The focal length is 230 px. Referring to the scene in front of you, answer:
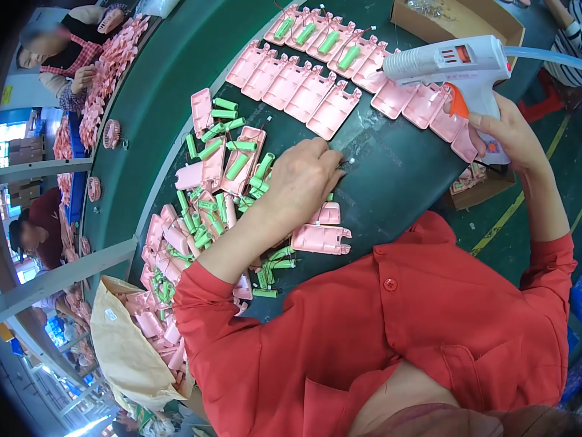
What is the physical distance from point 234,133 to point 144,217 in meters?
0.342

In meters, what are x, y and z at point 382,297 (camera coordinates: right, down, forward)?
(0.100, 0.088, 0.223)

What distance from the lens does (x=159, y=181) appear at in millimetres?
449

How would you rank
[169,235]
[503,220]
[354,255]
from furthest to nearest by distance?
1. [503,220]
2. [169,235]
3. [354,255]

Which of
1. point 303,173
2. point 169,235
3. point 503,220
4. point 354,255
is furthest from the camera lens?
point 503,220

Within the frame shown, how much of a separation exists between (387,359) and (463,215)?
111.2 centimetres

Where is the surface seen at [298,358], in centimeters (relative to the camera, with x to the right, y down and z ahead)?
(0.4, 12.8, 17.8)

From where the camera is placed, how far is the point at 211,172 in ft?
1.225

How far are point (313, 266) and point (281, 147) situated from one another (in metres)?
0.205

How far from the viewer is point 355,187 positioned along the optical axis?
331 millimetres

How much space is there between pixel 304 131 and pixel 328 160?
3.97 inches

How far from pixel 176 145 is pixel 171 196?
0.366 ft

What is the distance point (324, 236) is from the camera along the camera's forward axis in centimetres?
35.8

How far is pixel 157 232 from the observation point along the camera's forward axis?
474 millimetres

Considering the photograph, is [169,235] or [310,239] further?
[169,235]

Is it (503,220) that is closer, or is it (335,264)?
(335,264)

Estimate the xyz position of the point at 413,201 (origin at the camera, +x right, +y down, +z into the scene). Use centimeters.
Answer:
(18.5, -2.5, 30.6)

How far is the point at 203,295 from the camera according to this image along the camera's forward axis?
27.2 cm

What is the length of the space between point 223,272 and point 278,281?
14.3 centimetres

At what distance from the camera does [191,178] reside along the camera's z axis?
1.322 feet

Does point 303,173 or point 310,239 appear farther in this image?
point 310,239

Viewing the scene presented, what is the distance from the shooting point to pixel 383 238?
13.06 inches

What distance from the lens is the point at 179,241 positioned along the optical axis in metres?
0.389
